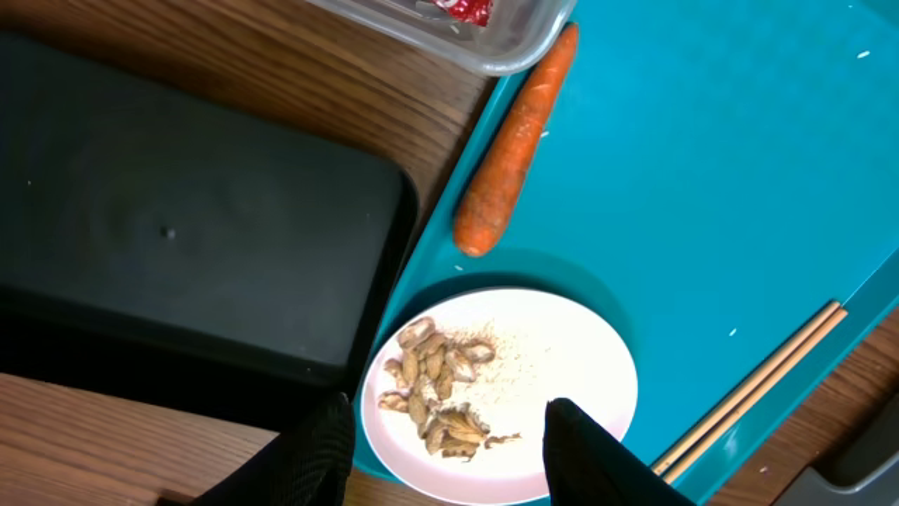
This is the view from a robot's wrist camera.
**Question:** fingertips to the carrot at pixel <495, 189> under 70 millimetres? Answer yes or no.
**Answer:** No.

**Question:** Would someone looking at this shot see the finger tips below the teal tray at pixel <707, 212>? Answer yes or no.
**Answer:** Yes.

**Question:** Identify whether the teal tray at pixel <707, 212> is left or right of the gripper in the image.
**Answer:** Right.

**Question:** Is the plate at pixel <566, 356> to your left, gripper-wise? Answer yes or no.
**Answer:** No.

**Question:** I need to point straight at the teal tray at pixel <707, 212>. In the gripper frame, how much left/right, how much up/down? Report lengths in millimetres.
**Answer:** 158 millimetres right, 28 millimetres down.

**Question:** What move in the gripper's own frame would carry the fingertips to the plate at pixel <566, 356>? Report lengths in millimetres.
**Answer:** 78 millimetres right, 124 millimetres down, 175 millimetres forward.

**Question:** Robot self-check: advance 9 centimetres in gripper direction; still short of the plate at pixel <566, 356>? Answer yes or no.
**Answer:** Yes.

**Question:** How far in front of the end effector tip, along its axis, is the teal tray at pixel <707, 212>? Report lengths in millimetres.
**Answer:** 191 millimetres.

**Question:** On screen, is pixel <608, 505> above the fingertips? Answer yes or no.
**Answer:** No.

